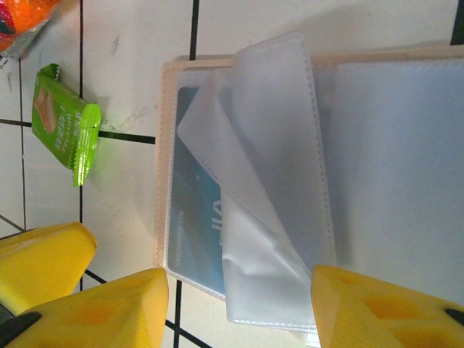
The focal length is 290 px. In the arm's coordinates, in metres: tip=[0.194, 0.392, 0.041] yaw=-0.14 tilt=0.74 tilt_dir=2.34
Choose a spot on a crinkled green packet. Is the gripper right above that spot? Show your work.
Crinkled green packet: pixel (65, 119)
Going straight down, the gripper lands at: (253, 274)
Gap right in the image ≈ -0.133 m
Gap up in the image ≈ 0.069 m
Image right, in the arm's axes = (cos(yaw), sin(yaw)) = (cos(-0.14), sin(-0.14)) = (0.990, -0.140)
Image up, in the arm's axes = (-sin(yaw), cos(yaw)) = (0.140, 0.990)
Move = gap right × image right + gap up × image up = -0.133 × (0.990, -0.140) + 0.069 × (0.140, 0.990) = (-0.122, 0.087) m
Goal = tip + move = (0.194, 0.392) + (-0.122, 0.087) = (0.072, 0.479) m
Length of the move = √((-0.122)² + 0.087²) = 0.150 m
Lined up (within 0.02 m)? 0.150 ≥ 0.02, so no
